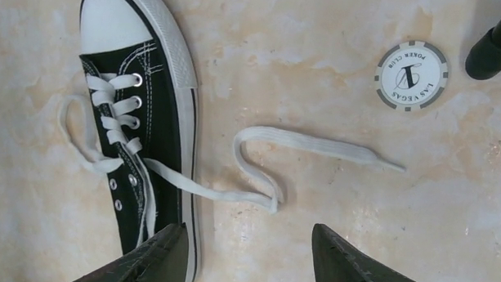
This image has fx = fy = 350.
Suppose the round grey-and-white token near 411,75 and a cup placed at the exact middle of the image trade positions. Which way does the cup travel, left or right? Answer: right
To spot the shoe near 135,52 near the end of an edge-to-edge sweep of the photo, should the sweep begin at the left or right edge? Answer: right
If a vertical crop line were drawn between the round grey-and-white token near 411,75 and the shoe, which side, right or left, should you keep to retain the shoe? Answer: left
